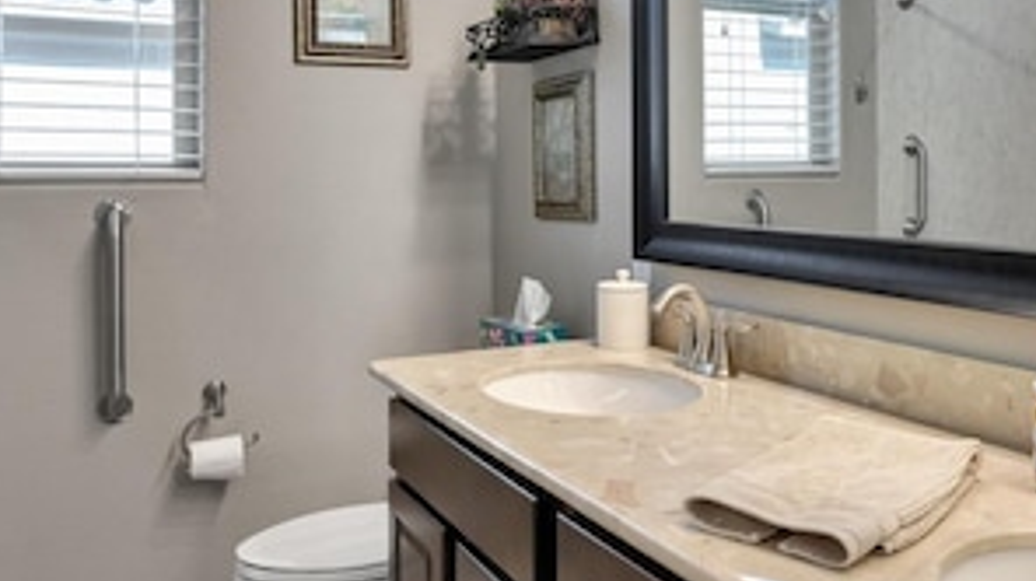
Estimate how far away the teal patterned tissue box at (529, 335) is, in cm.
222.9
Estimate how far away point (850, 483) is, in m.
0.980
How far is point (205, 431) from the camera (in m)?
2.322
